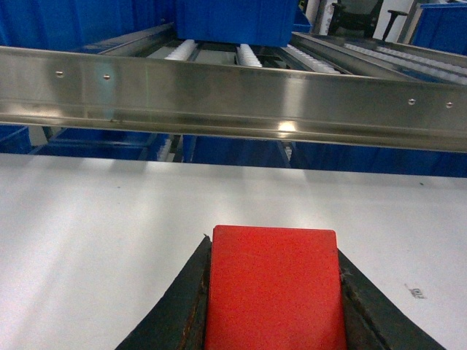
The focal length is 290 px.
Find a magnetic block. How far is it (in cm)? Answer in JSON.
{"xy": [273, 288], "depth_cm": 7.7}
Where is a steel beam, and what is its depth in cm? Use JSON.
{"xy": [233, 98], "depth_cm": 39.7}
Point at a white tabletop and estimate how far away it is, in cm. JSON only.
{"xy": [95, 241], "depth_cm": 36.3}
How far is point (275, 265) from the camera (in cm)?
7.9
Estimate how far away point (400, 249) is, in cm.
40.4
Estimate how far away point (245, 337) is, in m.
0.071
